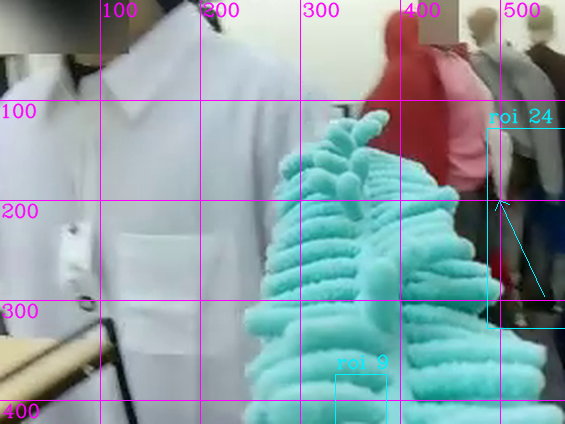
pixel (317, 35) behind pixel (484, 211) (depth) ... 3.15 m.
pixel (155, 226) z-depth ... 0.72 m.
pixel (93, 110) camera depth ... 0.74 m.
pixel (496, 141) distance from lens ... 2.37 m.
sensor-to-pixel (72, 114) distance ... 0.76 m.
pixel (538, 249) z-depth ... 3.29 m.
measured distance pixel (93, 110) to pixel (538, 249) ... 2.96 m.
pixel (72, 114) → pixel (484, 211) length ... 1.89 m.
